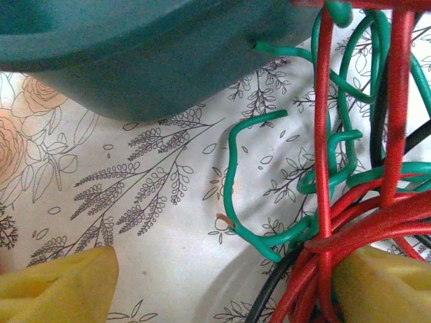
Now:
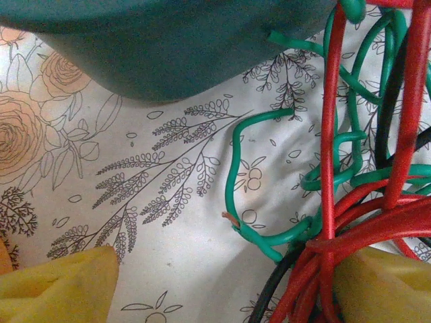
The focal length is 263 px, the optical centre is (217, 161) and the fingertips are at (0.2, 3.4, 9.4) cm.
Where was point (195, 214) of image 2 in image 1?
[170, 222]
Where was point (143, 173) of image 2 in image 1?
[119, 183]
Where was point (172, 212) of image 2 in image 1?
[147, 221]
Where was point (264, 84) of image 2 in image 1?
[235, 92]
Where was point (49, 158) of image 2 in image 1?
[30, 172]
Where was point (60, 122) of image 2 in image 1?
[41, 136]
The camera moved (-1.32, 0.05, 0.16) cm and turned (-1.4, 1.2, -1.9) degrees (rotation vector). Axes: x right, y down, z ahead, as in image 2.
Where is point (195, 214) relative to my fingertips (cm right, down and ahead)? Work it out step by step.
In image 1: (170, 222)
Lens distortion: small
Without the rotation = (170, 222) rotated by (1.4, -1.2, 1.9) degrees = (163, 214)
Shift in x = 163 - 195 = -32 px
Pixels from centre = 163 - 217 = -54 px
Depth = (focal length · move right - pixels from centre · move ahead) / shift = (263 · (-1.32) - (-54) · 0.16) / (-32) = (-347.16 - (-8.64)) / (-32) = -338.52 / (-32) = 10.6 cm
Right of the camera = (x - centre x) · depth / focal length = (195 - 217) · 10.6 / 263 = -0.9 cm
Down from the camera = (y - centre y) · depth / focal length = (214 - 161) · 10.6 / 263 = 2.1 cm
From the fingertips = (right, down, depth) - fingertips = (-0.9, 2.1, 10.6) - (0.2, 3.4, 9.4) = (-1.1, -1.3, 1.2) cm
Between the fingers? no
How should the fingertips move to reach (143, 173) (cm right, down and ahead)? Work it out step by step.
In image 1: (119, 183)
Lens distortion: small
Without the rotation = (119, 183) rotated by (1.4, -1.2, 1.9) degrees = (112, 173)
Shift in x = 112 - 143 = -31 px
Pixels from centre = 112 - 217 = -105 px
Depth = (focal length · move right - pixels from centre · move ahead) / shift = (263 · (-1.32) - (-105) · 0.16) / (-31) = (-347.16 - (-16.8)) / (-31) = -330.36 / (-31) = 10.7 cm
Right of the camera = (x - centre x) · depth / focal length = (143 - 217) · 10.7 / 263 = -3.0 cm
Down from the camera = (y - centre y) · depth / focal length = (173 - 161) · 10.7 / 263 = 0.5 cm
From the fingertips = (right, down, depth) - fingertips = (-3.0, 0.5, 10.7) - (0.2, 3.4, 9.4) = (-3.2, -2.9, 1.3) cm
Between the fingers? no
